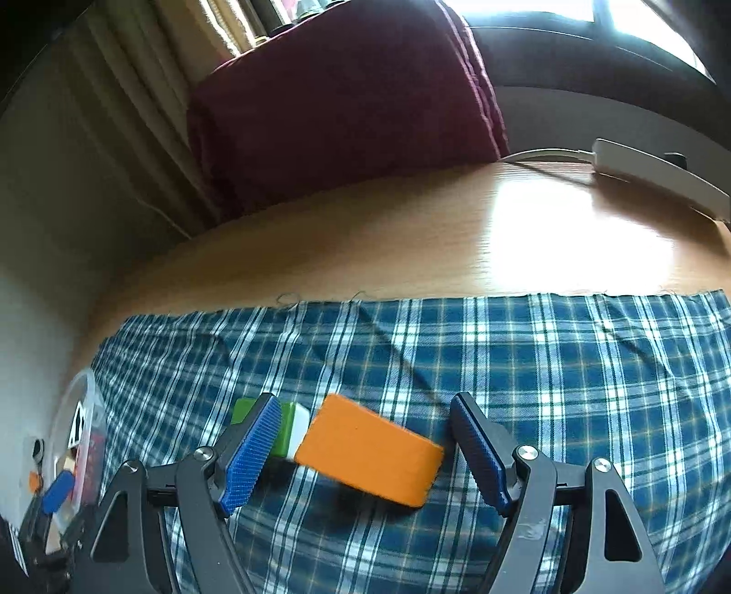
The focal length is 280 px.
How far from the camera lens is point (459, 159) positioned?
26.2 centimetres

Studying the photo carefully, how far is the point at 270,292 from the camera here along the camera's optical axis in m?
0.213

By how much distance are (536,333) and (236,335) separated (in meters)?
0.193

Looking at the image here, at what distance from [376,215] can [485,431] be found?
0.202 metres

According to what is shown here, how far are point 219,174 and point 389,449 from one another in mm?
493

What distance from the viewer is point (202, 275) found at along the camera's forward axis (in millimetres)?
282

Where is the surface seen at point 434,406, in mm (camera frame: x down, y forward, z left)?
(39, 122, -31)

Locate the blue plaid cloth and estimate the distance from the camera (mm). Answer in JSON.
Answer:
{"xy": [571, 366], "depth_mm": 109}

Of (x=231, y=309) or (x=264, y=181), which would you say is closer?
(x=231, y=309)

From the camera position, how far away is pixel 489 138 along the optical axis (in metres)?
0.233

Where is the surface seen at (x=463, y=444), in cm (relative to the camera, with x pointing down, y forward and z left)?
(4.8, 9.6, -3.7)

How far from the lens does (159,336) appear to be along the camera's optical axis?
0.238 meters

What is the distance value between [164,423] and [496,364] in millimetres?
231

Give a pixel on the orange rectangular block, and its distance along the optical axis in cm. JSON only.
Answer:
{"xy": [370, 450], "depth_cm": 9.3}

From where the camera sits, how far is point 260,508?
0.112 meters

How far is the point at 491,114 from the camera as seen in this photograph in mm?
224

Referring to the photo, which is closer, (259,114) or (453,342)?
(453,342)

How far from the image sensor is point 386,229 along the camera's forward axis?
21.7 cm

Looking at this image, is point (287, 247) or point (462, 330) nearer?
point (462, 330)
